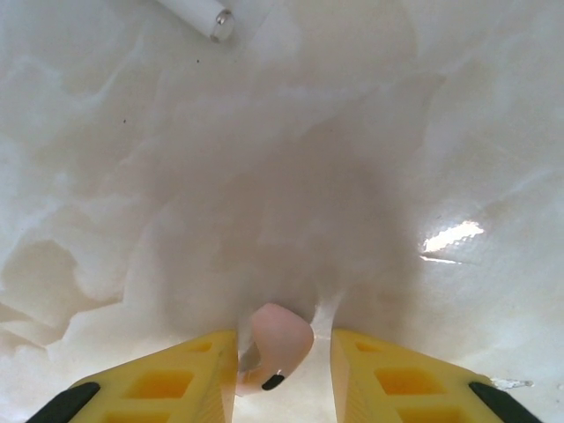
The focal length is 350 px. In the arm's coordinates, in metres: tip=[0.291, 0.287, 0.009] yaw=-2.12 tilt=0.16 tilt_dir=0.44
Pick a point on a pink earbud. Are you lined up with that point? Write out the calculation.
Pink earbud: at (283, 337)
Going straight down, the gripper lands at: (284, 346)
Offset right in the image ≈ 0.000 m
Offset up in the image ≈ 0.007 m
Image right, in the arm's axes = (cos(yaw), sin(yaw)) = (cos(-2.12), sin(-2.12)) = (-0.522, -0.853)
Image up, in the arm's axes = (-sin(yaw), cos(yaw)) = (0.853, -0.522)
Move = offset right · image right + offset up · image up = 0.000 · (-0.522, -0.853) + 0.007 · (0.853, -0.522) = (0.006, -0.004) m
Target = tip + move = (0.291, 0.287) + (0.006, -0.004) = (0.297, 0.283) m
Length of the move = √(0.006² + (-0.004)²) = 0.007 m
Lined up (within 0.02 m)? 0.007 < 0.02, so yes
